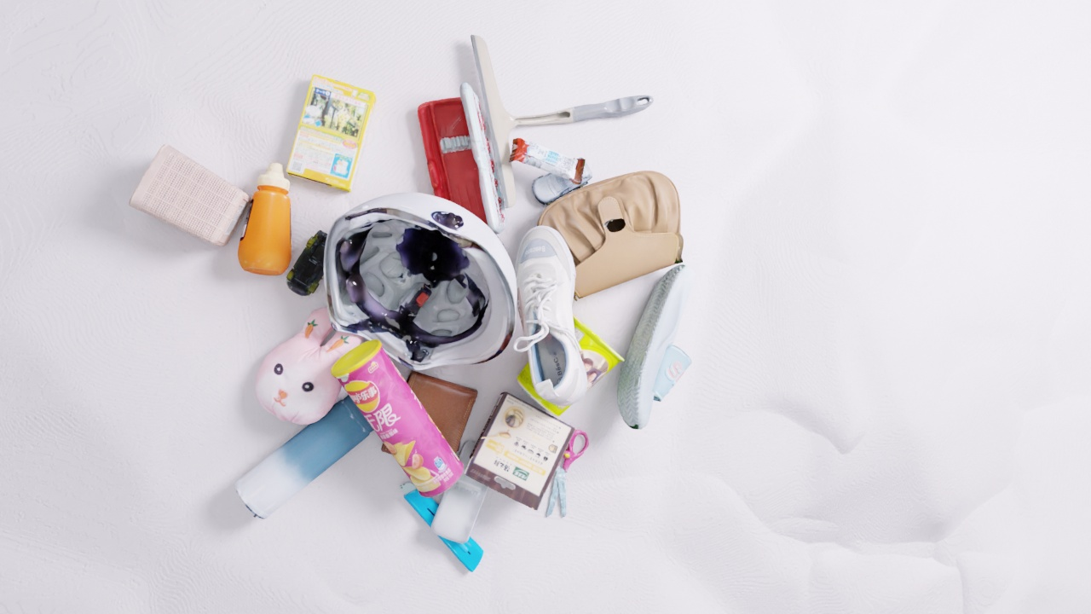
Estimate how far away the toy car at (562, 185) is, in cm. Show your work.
Edge pixels: (534, 195), (587, 167)
Actual size ≈ 8.6 cm
Apparent size = √((587 - 534)² + (195 - 167)²) = 60 px
Focal length ≈ 780 px
Distance from the camera = focal length · actual size / apparent size = 780 · 8.6 / 60 = 111.8 cm
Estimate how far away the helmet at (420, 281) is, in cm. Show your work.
Edge pixels: (323, 280), (516, 280)
Actual size ≈ 24.9 cm
Apparent size = 516 - 323 = 193 px
Distance from the camera = focal length · actual size / apparent size = 780 · 24.9 / 193 = 100.6 cm
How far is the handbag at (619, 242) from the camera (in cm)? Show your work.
Edge pixels: (538, 225), (668, 178)
Actual size ≈ 19.3 cm
Apparent size = √((668 - 538)² + (225 - 178)²) = 138 px
Distance from the camera = focal length · actual size / apparent size = 780 · 19.3 / 138 = 109.1 cm
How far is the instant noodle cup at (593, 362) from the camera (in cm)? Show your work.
Edge pixels: (533, 400), (601, 339)
Actual size ≈ 12.7 cm
Apparent size = √((601 - 533)² + (400 - 339)²) = 91 px
Distance from the camera = focal length · actual size / apparent size = 780 · 12.7 / 91 = 108.9 cm
